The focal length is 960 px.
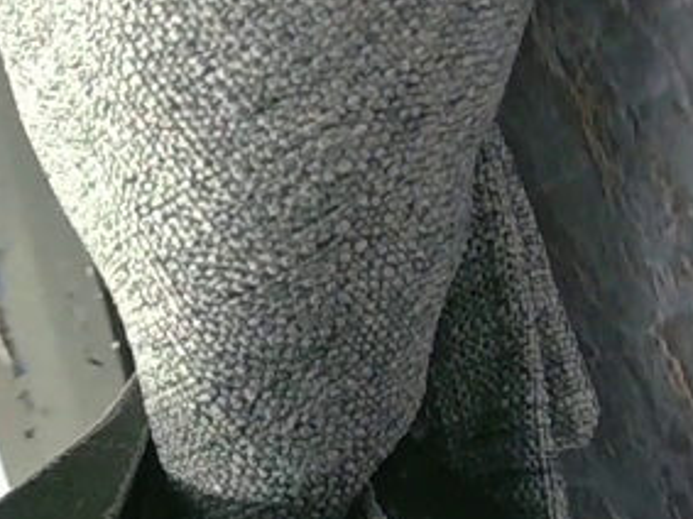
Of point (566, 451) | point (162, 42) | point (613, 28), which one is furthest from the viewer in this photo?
point (566, 451)

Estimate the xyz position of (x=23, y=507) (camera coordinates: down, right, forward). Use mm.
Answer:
(23, -29, 85)

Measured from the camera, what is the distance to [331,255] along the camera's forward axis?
0.083m

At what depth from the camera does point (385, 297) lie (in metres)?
0.087

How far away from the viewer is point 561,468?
12.3 centimetres

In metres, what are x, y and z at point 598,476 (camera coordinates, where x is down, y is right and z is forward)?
(0.026, 0.030, 0.119)

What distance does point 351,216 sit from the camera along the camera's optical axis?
0.082m

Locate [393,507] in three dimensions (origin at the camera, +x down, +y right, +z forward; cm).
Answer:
(2.2, 0.4, 8.7)

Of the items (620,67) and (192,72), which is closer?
(192,72)

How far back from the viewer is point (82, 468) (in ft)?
0.313

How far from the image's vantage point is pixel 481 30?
83 millimetres

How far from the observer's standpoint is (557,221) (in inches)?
4.40

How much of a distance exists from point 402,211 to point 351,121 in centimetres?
1.0

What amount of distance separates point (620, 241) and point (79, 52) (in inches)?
2.38

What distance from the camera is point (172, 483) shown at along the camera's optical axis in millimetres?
93

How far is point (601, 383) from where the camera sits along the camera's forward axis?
114 millimetres

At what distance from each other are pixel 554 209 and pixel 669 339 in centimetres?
1.9

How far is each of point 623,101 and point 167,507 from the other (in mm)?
62

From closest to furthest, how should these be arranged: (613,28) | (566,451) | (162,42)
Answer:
(162,42)
(613,28)
(566,451)

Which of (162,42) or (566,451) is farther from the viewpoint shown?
(566,451)

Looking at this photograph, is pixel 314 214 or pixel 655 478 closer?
pixel 314 214

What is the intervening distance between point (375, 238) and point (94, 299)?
15.2 centimetres

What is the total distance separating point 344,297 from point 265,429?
0.048ft
